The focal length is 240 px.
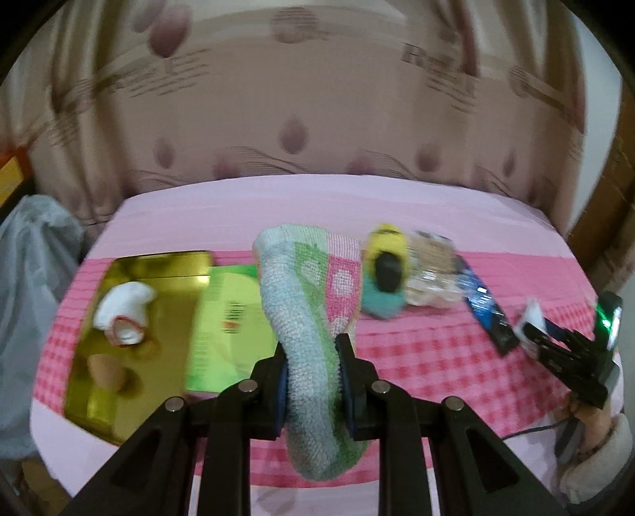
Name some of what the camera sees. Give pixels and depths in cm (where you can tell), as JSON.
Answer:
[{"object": "gold tray", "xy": [91, 397]}, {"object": "green tissue box", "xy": [226, 330], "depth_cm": 18.1}, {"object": "tan sponge", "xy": [105, 371]}, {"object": "yellow toy", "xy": [387, 254], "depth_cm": 25.7}, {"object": "white sock", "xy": [123, 314], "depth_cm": 20.5}]

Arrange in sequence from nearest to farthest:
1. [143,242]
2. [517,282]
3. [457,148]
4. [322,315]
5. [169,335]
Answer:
[322,315] → [169,335] → [517,282] → [143,242] → [457,148]

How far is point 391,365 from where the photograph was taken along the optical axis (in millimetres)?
223

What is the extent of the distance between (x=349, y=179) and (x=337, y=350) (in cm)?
42.1

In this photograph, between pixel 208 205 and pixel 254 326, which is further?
pixel 208 205

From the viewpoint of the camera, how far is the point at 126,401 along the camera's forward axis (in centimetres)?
18.2

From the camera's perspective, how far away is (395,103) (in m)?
0.346

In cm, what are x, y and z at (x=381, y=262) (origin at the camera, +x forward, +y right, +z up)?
(25.8, 7.5, 1.1)

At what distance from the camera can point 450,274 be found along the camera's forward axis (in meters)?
0.240

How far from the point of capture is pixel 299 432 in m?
0.079

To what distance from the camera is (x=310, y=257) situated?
0.115 meters

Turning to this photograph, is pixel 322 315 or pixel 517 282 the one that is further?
pixel 517 282

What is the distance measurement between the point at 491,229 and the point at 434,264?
26.6 centimetres

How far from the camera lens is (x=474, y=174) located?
44.0cm

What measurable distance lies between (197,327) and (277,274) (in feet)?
0.392

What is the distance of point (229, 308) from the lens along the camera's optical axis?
19.4 cm

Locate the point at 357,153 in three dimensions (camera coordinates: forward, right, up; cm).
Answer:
(43.7, 8.9, 23.6)

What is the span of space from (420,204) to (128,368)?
1.711 ft
